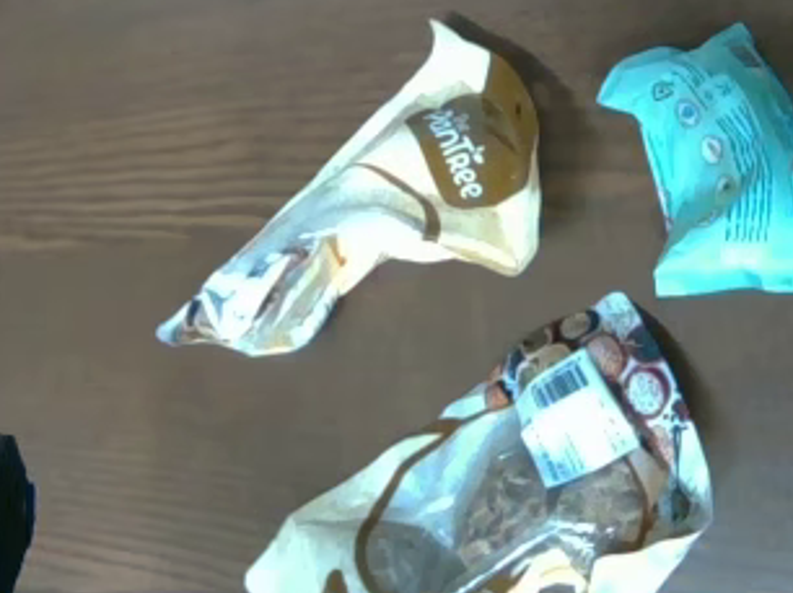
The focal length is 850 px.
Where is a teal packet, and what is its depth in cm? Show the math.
Pixel: (758, 236)
Edge pixels: (690, 54), (762, 289)
Size in the image = sqrt((762 - 690)^2 + (289 - 54)^2) = 246 px
Actual size: about 10.1 cm
Depth = focal length * actual size / size in the image = 850 * 10.1 / 246 = 34.9 cm
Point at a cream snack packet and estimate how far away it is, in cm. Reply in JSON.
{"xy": [423, 195], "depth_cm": 37.3}
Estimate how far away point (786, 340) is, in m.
0.346
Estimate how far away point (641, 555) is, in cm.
29.8
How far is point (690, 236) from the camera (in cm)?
33.6
